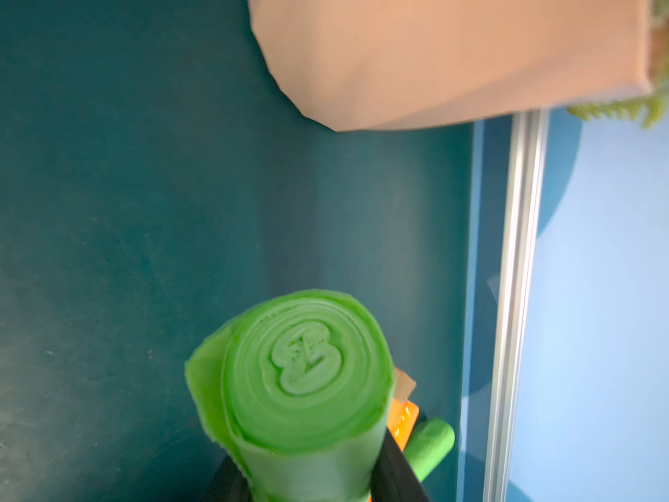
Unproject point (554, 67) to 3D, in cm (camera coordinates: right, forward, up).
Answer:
(8.2, 11.8, 6.5)

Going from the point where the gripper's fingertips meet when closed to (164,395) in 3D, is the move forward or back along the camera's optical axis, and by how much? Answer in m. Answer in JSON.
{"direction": "forward", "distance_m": 0.083}

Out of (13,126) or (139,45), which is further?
(139,45)

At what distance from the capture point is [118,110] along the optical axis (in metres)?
0.15

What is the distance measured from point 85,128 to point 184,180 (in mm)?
52

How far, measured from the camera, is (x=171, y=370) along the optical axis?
0.18 metres

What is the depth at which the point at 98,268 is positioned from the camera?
0.478 feet

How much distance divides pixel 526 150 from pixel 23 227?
474 mm

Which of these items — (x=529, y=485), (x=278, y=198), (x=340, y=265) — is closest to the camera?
(x=278, y=198)

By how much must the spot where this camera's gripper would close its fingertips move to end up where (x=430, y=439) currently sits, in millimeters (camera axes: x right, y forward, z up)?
(141, 298, -190)

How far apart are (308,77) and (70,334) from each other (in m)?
0.20

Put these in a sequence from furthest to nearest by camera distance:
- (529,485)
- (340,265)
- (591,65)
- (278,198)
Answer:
1. (529,485)
2. (340,265)
3. (278,198)
4. (591,65)

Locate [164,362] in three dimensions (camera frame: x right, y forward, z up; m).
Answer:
(-0.113, 0.173, -0.069)

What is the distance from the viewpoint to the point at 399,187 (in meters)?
0.33

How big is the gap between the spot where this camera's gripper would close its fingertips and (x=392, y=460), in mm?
30

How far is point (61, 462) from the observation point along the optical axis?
0.14 meters

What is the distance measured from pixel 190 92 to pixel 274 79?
6.4 cm

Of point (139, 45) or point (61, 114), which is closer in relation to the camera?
point (61, 114)

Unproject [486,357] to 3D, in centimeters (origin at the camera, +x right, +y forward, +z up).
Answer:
(25.2, 48.6, -16.7)

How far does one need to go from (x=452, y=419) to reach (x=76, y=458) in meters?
0.57

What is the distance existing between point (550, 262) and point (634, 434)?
22.5 centimetres

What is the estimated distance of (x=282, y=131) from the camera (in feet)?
0.72

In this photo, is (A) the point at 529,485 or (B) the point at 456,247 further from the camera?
(A) the point at 529,485

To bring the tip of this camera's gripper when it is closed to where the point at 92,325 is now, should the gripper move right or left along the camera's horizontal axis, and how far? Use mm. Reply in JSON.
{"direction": "left", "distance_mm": 129}

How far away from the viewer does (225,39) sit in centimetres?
18.3

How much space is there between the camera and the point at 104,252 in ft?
0.48

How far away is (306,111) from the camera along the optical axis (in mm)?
219
